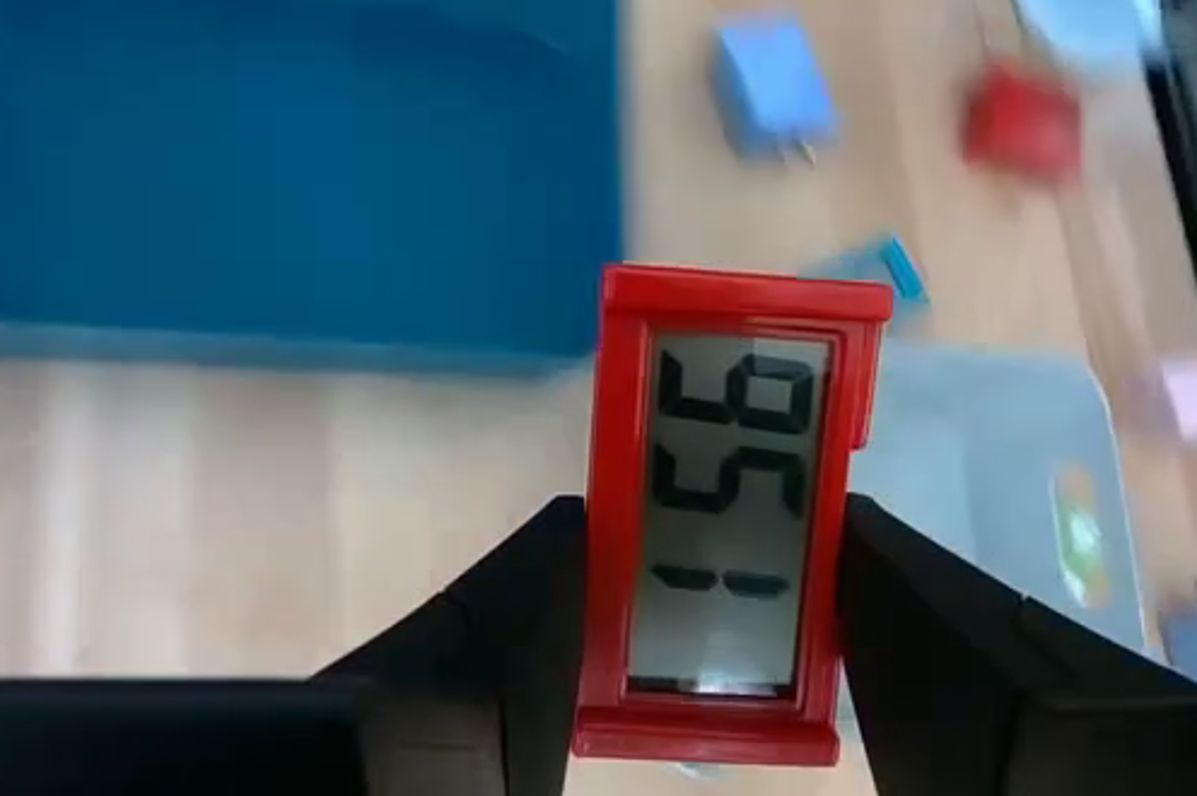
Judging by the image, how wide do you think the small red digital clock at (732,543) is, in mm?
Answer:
It's about 32 mm across.
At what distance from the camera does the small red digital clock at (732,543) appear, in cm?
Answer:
That's 9.7 cm.
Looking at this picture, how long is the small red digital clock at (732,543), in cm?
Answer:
My estimate is 6.1 cm.
